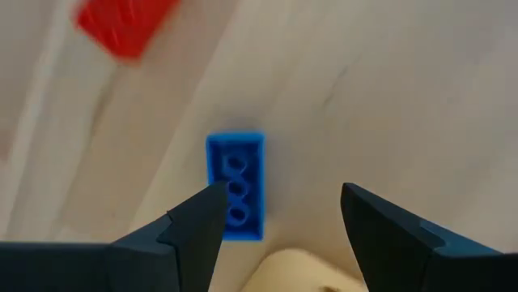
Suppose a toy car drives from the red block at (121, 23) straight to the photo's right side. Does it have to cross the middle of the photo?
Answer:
yes
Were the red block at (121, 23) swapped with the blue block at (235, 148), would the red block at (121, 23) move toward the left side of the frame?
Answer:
no
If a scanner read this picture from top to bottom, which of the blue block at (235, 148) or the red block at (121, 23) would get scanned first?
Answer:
the red block
